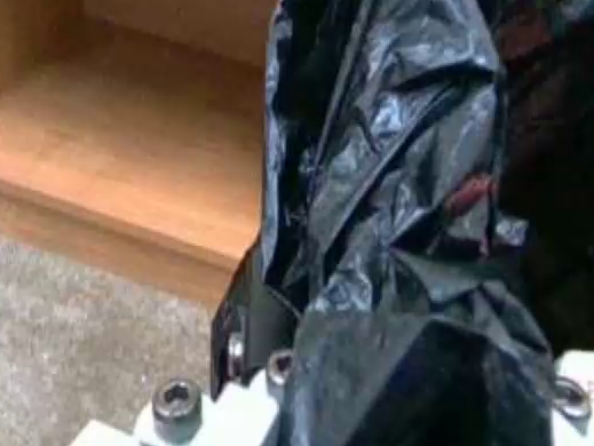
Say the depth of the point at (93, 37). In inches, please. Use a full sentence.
The camera sees the point at (93, 37) at a depth of 28.5 inches.
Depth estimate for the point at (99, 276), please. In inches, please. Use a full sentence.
Seen from the camera, the point at (99, 276) lies at a depth of 22.2 inches.
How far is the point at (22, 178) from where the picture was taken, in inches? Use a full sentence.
In camera coordinates, the point at (22, 178) has a depth of 21.0 inches.
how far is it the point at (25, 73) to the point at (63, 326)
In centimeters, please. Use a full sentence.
The estimated distance from the point at (63, 326) to the point at (25, 73) is 25.6 centimeters.
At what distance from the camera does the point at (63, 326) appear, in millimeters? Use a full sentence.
Along the camera's viewing axis, the point at (63, 326) is 519 millimeters out.
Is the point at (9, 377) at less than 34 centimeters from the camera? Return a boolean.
false
